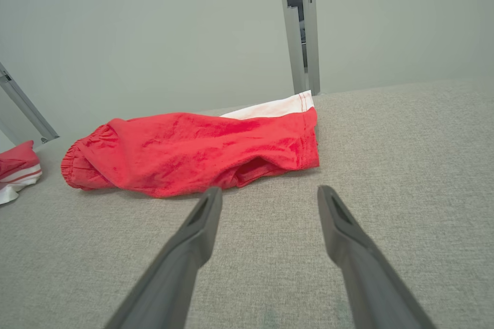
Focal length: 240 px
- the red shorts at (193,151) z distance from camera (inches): 10.4
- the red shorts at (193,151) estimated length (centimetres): 30.5
